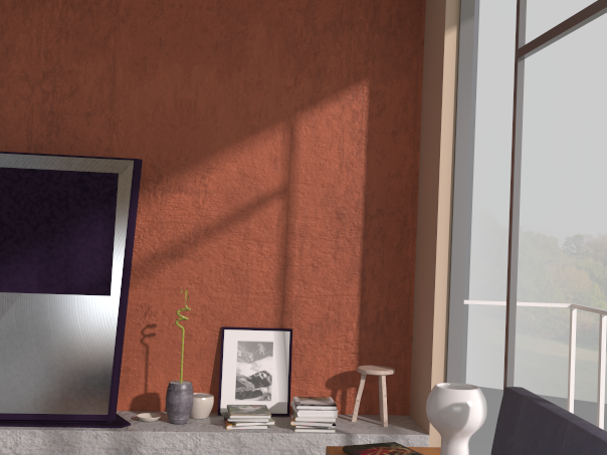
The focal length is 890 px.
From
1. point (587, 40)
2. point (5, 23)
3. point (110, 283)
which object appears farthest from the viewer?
point (587, 40)

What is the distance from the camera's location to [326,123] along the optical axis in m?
5.91

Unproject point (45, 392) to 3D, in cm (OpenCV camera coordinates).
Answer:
(-149, 95, 528)

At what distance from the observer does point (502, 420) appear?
2972mm

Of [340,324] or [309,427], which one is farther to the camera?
[340,324]

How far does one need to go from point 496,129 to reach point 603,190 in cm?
325

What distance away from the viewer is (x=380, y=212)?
234 inches

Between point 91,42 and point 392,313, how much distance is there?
264 centimetres

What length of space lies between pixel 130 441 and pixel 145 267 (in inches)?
44.5

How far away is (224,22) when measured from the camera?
19.2 feet

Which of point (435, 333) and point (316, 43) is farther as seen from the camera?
point (316, 43)

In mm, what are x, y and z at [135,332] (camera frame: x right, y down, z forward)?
(-1073, 672, 5797)

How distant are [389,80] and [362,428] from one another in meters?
2.27

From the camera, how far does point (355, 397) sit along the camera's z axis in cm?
592

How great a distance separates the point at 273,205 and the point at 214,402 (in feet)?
4.35

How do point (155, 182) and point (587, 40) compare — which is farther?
point (587, 40)

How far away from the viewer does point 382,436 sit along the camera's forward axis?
5353mm

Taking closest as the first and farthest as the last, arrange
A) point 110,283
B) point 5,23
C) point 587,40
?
point 110,283 → point 5,23 → point 587,40

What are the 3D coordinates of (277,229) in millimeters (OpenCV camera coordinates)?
(-167, 12, 5881)

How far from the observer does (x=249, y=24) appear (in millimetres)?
5865

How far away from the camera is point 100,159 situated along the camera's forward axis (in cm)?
540

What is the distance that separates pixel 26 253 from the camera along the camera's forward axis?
17.5 ft

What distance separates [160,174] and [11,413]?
5.54 ft
